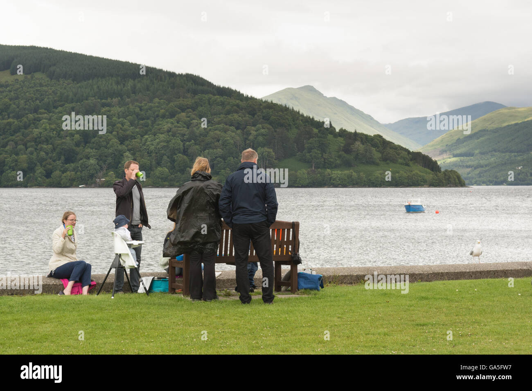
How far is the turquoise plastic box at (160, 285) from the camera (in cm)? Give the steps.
Edge pixels: (149, 287), (168, 287)
True size ≈ 34.7 cm
Size in the image = 168 - 149 = 19 px
Focal length ≈ 550 px
Distance from the camera = focal length × true size / size in the image = 550 × 34.7 / 19 = 1004.5 cm
